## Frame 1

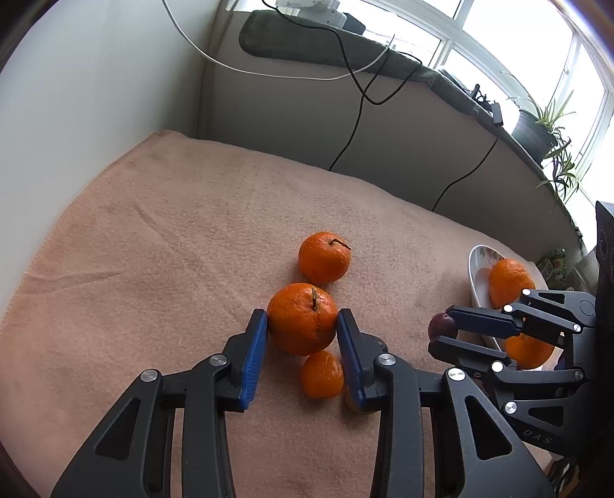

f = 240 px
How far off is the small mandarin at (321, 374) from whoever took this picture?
11.3 centimeters

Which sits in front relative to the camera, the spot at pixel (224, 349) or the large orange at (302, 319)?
the spot at pixel (224, 349)

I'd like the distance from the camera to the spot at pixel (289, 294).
12.4 centimeters

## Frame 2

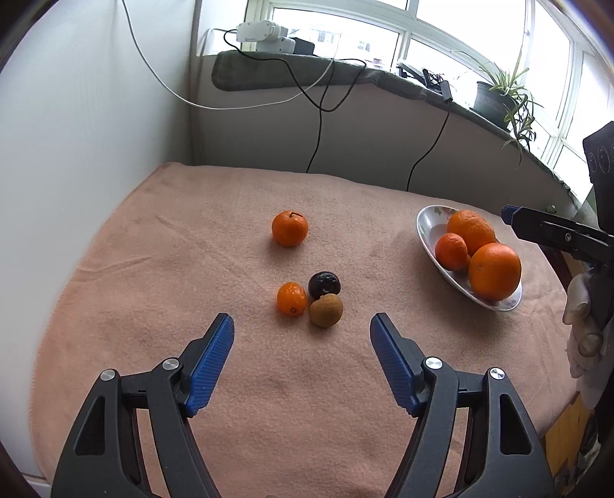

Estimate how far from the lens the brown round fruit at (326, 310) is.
17.3 centimeters

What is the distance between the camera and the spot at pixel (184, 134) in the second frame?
39.5 centimeters

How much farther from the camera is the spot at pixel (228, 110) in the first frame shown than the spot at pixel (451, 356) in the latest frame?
17.3 centimeters

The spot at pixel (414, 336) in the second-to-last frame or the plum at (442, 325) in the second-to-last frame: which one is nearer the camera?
the plum at (442, 325) in the second-to-last frame

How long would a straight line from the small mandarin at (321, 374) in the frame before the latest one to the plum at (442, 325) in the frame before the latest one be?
8.5 centimeters

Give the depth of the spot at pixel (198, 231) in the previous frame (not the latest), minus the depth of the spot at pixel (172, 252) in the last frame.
-4.5 centimeters

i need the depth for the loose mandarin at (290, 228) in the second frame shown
22.7 centimeters

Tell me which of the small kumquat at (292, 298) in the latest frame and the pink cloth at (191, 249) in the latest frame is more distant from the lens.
the pink cloth

